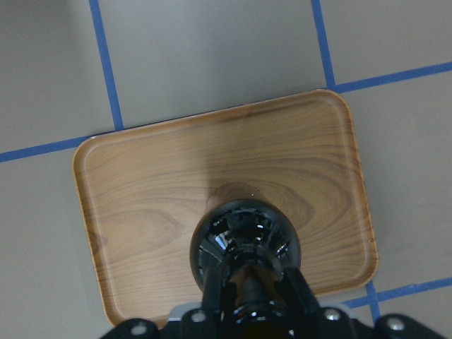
Please report the distance between the fingertips and the bottle at x=244, y=244. [m] Number only.
=> 0.030
